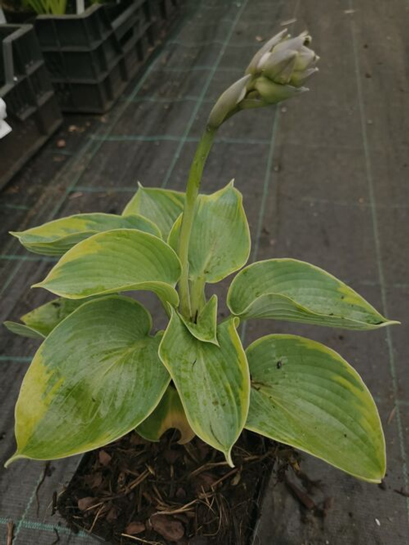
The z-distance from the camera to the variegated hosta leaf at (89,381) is 60.4 centimetres.
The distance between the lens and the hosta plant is 61.9 centimetres.
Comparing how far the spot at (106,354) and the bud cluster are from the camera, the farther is the spot at (106,354).
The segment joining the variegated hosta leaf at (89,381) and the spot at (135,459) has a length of 16.7 centimetres.
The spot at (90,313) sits 63.4 centimetres from the camera.
